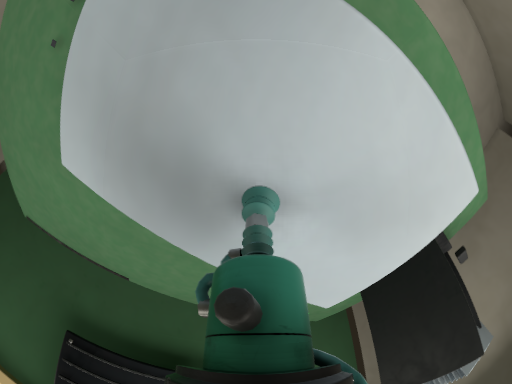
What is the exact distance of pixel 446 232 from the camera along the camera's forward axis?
581 millimetres

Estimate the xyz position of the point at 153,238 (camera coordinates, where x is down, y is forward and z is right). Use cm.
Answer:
(14.5, 53.7, -32.0)

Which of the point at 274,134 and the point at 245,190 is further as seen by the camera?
the point at 245,190

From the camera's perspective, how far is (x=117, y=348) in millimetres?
675

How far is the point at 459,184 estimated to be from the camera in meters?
0.093

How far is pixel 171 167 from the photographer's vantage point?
0.392ft

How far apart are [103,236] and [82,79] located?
0.681 metres

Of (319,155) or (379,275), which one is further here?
(379,275)

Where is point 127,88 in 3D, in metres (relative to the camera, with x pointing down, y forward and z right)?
(-0.065, 0.092, -0.081)

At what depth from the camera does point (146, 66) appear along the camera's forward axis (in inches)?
3.31

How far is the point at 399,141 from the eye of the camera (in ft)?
0.294

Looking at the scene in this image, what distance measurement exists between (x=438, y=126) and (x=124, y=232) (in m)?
0.726

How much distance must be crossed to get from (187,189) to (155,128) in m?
0.046

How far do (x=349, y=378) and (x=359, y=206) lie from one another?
0.343 feet

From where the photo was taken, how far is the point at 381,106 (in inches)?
3.22

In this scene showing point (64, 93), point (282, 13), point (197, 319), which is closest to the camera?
point (282, 13)

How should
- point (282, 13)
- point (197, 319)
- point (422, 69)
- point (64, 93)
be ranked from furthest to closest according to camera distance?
point (197, 319)
point (422, 69)
point (64, 93)
point (282, 13)

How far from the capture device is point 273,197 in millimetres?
119

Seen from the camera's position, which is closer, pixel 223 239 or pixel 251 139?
pixel 251 139

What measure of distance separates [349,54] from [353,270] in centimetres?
16.9

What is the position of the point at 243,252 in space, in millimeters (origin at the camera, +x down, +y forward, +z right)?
(29, 91, -6)

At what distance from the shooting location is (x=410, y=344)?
0.318m

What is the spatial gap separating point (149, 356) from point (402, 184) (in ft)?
4.640
